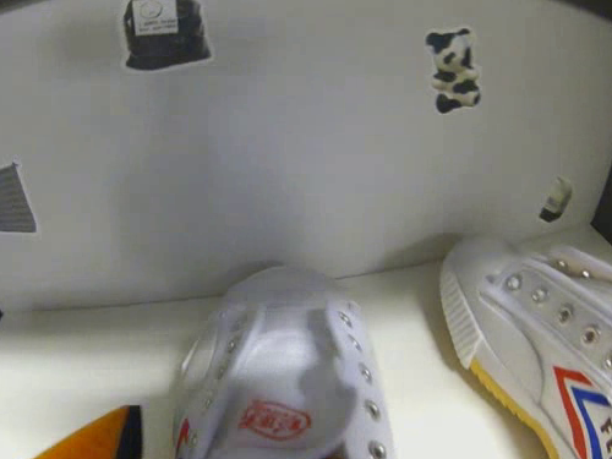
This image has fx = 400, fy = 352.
1. Which is closer to the camera if you compare the point at (71,100) and the point at (123,239)?
the point at (71,100)
2. How far back from the lens is the point at (477,145)? Roughly is fine. Write numbers in words.
twenty centimetres
3. depth check: the point at (98,32) vs the point at (313,220), which is farther
the point at (313,220)
4. how far away is the point at (271,235) from the point at (477,145)
Roughly is fine. Write numbers in words.
thirteen centimetres
5. How far is the point at (123,239) to the point at (313,220)? Roughly is fine. Write numbers in words.
ten centimetres
6. In this picture, how far from the camera is the point at (271,235)? Roughly is fine. Write numbers in words.
twenty centimetres
